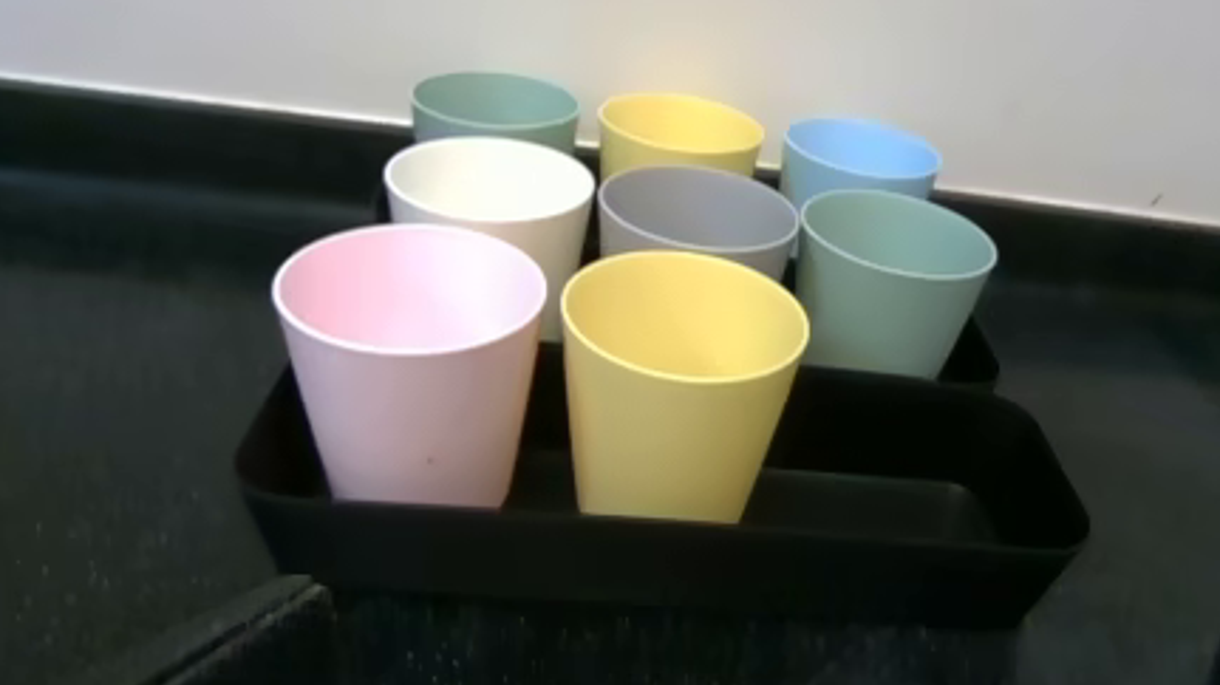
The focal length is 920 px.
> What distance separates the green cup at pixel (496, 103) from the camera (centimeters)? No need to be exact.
43 centimeters
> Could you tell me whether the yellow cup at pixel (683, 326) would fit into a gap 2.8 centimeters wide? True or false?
false
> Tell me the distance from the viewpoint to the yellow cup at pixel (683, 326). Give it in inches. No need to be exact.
12 inches
